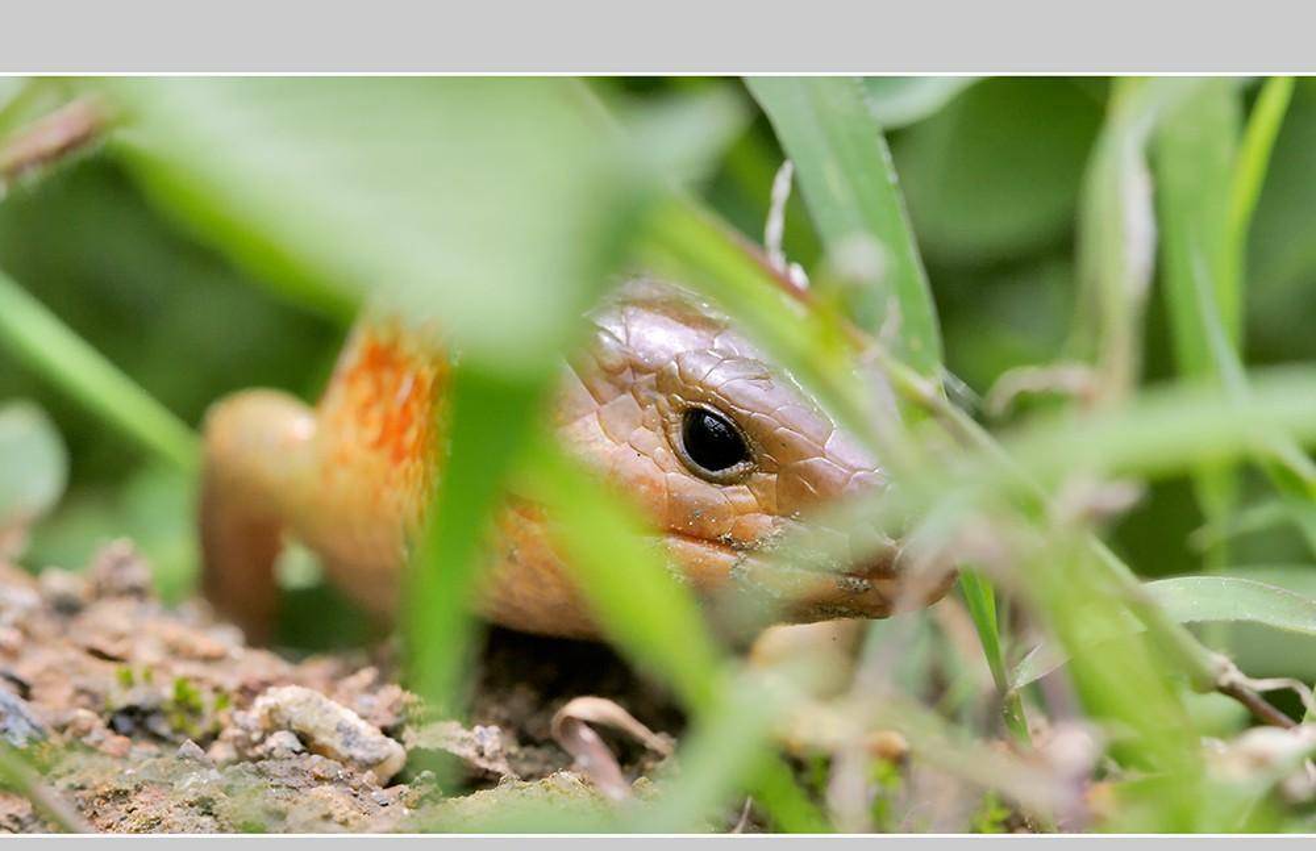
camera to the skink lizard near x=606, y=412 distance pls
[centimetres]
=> roughly 15.7 cm
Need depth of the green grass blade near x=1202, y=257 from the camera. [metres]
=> roughly 0.163 m
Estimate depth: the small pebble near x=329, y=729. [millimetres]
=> roughly 135 mm
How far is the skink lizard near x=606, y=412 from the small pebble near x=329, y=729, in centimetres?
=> roughly 3.2 cm
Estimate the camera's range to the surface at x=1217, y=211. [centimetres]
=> roughly 16.4 cm
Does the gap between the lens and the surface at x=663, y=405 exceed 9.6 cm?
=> yes
